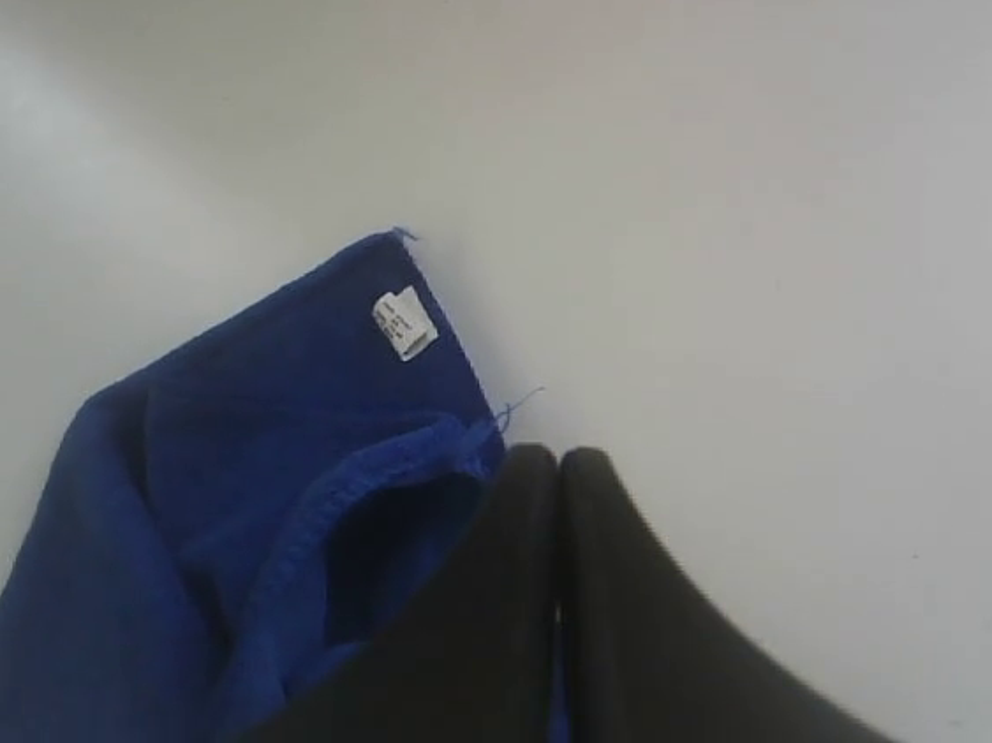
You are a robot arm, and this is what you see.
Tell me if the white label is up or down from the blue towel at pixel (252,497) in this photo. Up
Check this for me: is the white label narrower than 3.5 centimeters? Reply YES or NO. YES
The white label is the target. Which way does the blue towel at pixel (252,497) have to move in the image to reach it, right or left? Right
